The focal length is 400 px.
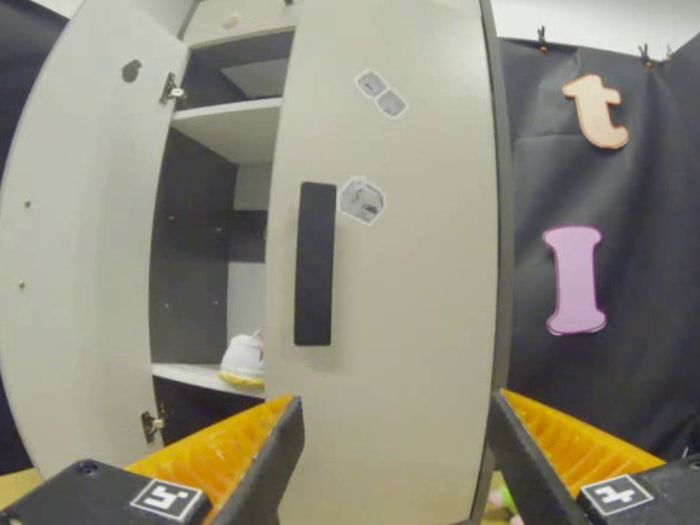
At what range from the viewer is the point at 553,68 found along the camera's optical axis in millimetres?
927

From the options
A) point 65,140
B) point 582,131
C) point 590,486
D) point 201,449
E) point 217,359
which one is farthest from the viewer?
point 582,131

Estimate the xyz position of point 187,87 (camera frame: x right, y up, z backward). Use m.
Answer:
(-0.285, 0.333, -0.556)

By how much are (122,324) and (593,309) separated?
1.011m

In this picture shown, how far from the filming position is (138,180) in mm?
490

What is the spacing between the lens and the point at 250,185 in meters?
0.791

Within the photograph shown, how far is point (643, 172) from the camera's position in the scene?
32.18 inches

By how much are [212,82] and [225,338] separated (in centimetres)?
58.0

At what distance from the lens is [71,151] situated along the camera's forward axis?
14.01 inches

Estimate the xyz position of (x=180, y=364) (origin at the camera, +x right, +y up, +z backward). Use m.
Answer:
(-0.291, -0.198, -0.594)

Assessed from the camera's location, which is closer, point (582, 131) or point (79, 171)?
point (79, 171)

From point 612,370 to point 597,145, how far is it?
2.311 feet

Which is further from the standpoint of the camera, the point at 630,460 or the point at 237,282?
the point at 237,282

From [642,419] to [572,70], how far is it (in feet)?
3.934

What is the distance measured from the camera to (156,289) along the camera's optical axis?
550 millimetres

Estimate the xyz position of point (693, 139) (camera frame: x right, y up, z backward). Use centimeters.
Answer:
(99.9, 40.3, -73.4)

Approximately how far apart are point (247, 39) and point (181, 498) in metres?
0.669

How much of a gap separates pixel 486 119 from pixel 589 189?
25.89 inches

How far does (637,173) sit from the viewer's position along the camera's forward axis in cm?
82.2

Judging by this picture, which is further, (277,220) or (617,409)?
(617,409)

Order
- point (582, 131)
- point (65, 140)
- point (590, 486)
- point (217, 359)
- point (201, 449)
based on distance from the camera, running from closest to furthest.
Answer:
point (590, 486), point (201, 449), point (65, 140), point (217, 359), point (582, 131)

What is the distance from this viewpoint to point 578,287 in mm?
855

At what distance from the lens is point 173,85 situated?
0.516 metres
